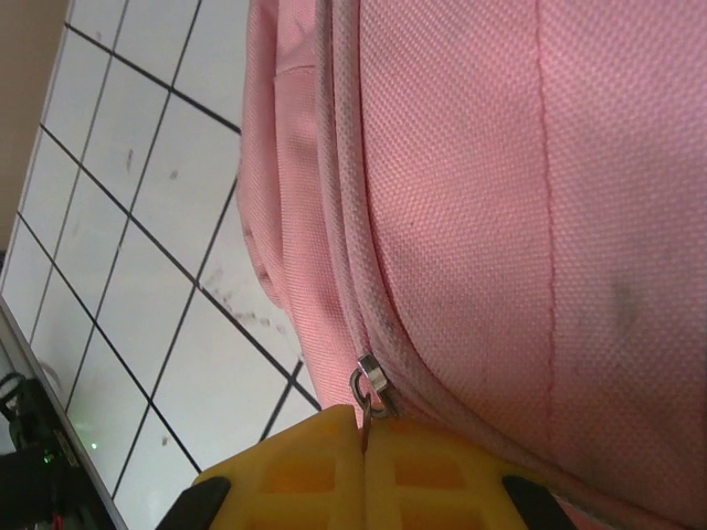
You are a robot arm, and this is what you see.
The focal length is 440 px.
For this image, determine the depth of the surface at column 551, row 95.
A) 4 cm
B) 8 cm
B
Depth to the surface at column 589, row 474, please.
A) 3 cm
B) 5 cm
C) 8 cm
C
Work out which of the surface at column 242, row 313 and the surface at column 631, row 488 is closer to the camera.
A) the surface at column 242, row 313
B) the surface at column 631, row 488
B
From the camera, how far is the surface at column 602, row 436?
A) 36 cm
B) 8 cm
C) 75 cm
D) 17 cm
B
I want to know how far the surface at column 105, row 240 is from the camera.
A) 36 cm
B) 66 cm
A
What distance is the surface at column 263, row 395 from the camera at?
A) 25 cm
B) 46 cm
A
